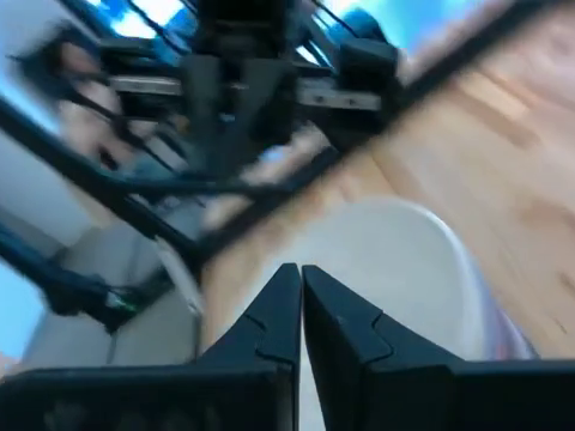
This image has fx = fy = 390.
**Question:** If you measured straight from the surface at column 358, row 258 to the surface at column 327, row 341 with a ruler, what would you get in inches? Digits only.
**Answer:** 6.5

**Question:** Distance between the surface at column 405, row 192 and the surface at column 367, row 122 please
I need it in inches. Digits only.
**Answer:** 11.6

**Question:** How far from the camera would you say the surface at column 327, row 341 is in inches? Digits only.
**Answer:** 3.2

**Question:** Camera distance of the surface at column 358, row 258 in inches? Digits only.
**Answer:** 9.5

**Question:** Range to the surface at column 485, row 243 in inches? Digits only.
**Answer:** 16.3

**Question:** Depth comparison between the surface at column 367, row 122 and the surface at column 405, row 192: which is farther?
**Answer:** surface at column 405, row 192

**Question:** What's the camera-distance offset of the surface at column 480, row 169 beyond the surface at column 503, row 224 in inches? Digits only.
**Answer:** 2.5

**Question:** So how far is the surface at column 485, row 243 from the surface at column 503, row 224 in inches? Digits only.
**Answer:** 1.1

